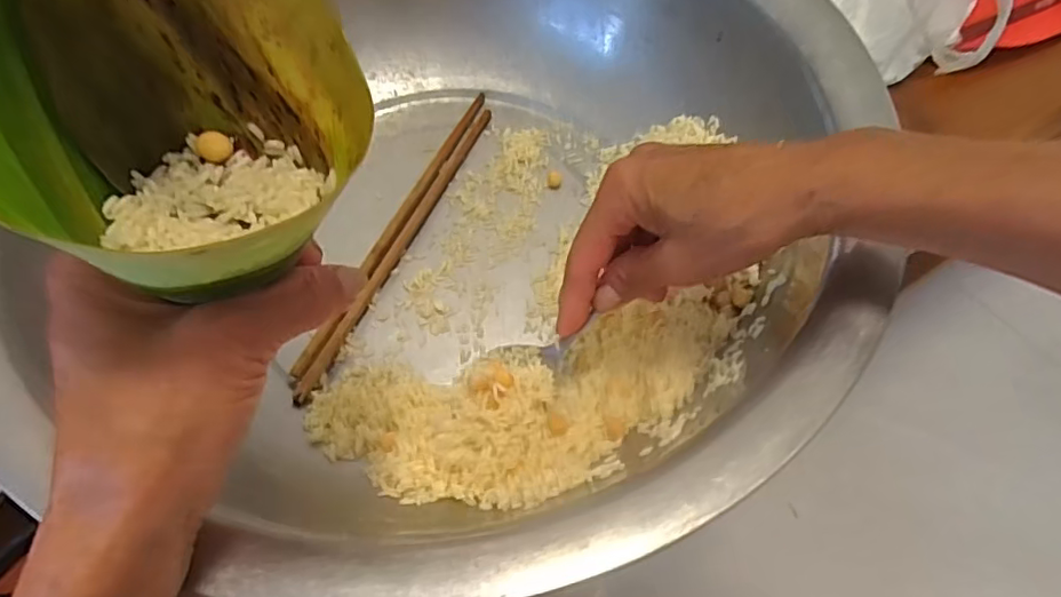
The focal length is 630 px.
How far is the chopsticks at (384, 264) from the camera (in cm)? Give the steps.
Edges: (484, 98), (292, 398)
Physical size ≈ 22.1 cm
Apparent size = √((484 − 292)² + (398 − 98)²) = 356 px
Depth = focal length × physical size ÷ apparent size = 630 × 22.1 ÷ 356 = 39.1 cm
